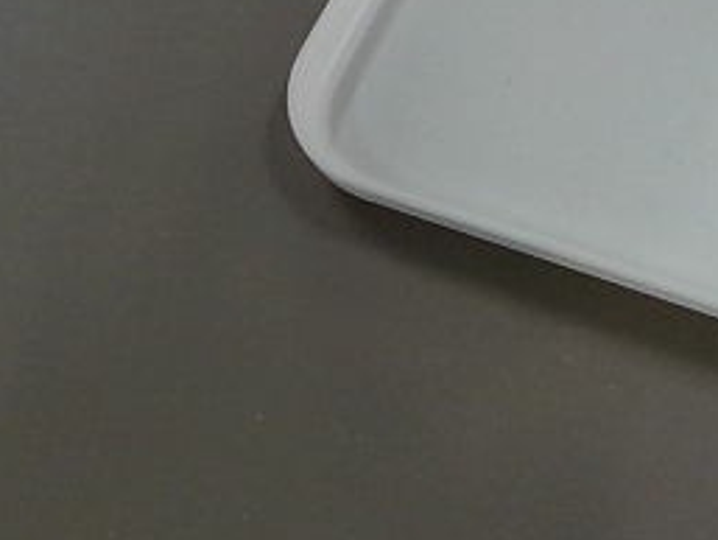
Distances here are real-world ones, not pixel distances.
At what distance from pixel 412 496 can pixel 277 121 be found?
11.1 cm

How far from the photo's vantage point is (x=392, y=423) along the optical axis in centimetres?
31.2

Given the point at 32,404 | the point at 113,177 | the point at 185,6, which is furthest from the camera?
the point at 185,6

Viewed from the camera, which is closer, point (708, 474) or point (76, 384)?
point (708, 474)

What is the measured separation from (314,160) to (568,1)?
8.7 cm

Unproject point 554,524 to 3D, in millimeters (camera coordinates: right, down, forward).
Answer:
(44, 57, 296)

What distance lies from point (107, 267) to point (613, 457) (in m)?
0.14

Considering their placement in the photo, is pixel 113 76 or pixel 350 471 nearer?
pixel 350 471

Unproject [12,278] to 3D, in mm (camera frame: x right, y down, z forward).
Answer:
(-91, 2, 344)

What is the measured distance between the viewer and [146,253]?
34.2 centimetres

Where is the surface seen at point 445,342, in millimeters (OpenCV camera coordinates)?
(21, 18, 319)

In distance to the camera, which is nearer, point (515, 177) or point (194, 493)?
point (194, 493)

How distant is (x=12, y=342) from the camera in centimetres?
33.6

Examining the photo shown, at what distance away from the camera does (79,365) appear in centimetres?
33.0

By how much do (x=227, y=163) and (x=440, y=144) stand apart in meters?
0.06

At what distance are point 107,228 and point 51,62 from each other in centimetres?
6.0

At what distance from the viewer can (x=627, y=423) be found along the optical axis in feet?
1.00

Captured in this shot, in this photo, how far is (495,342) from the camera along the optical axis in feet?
1.04

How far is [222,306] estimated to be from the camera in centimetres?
33.2

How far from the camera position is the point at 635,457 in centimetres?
30.0

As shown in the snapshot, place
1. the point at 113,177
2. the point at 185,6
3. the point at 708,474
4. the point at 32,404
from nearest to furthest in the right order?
1. the point at 708,474
2. the point at 32,404
3. the point at 113,177
4. the point at 185,6

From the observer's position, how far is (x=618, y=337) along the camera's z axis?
314 millimetres

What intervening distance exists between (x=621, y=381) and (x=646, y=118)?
0.07 metres
